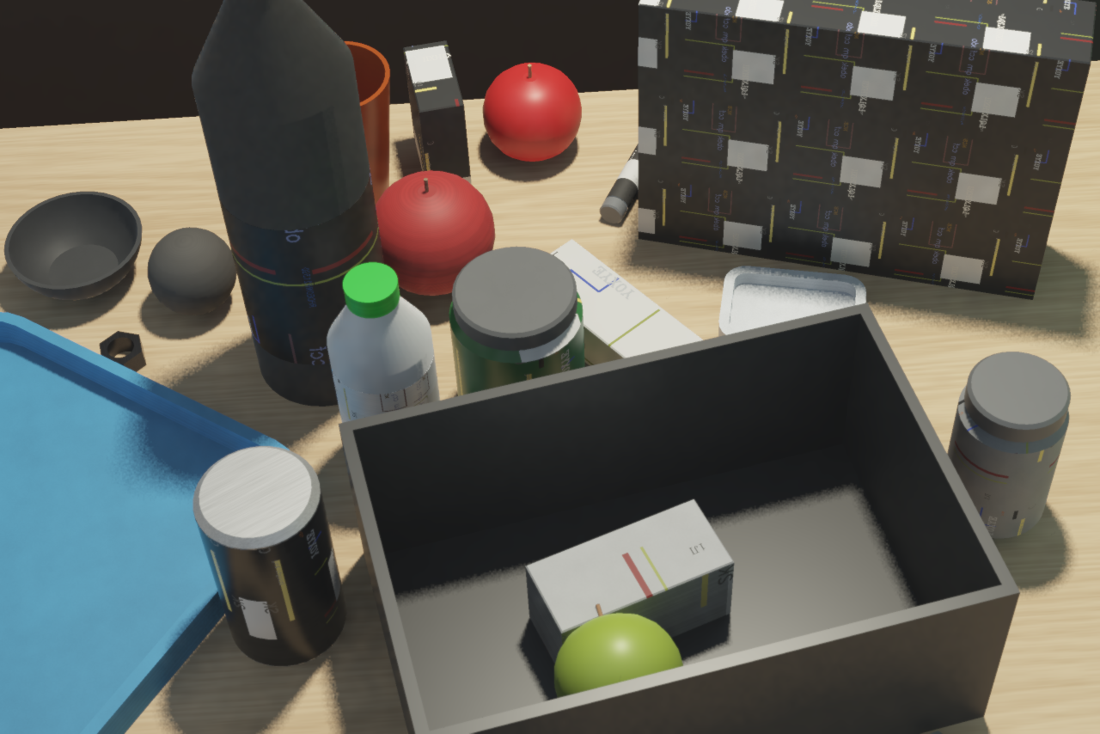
How far from the camera would you say the bottle at x=380, y=347 is?
Options: 195.1 centimeters | 100.2 centimeters | 379.8 centimeters
100.2 centimeters
Figure out whether the box at x=635, y=578 or point x=704, y=211 is nearer the camera.
Options: the box at x=635, y=578 | point x=704, y=211
the box at x=635, y=578
How far is the bowl at x=74, y=245 from where the picture was taken?
Options: 252.2 centimeters | 122.3 centimeters | 519.7 centimeters
122.3 centimeters
Answer this for the image: point x=442, y=125 closer to the camera than point x=457, y=506?
Options: Yes | No
No
How far apart are the bowl at x=74, y=245 and the box at x=635, y=578 in real space, point to point?
Options: 416.9 centimeters | 203.5 centimeters | 48.5 centimeters | 99.3 centimeters
48.5 centimeters
